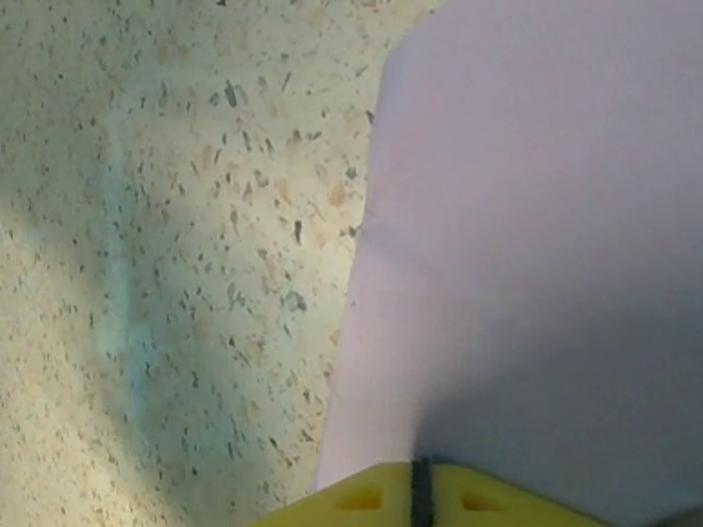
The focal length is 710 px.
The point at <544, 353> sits 3.1 inches from the camera.
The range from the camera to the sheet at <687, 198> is 2.4 inches.
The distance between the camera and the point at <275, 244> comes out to 4.8 inches.
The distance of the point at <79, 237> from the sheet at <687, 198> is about 6.7 inches.
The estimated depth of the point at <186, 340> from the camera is 6.0 inches.
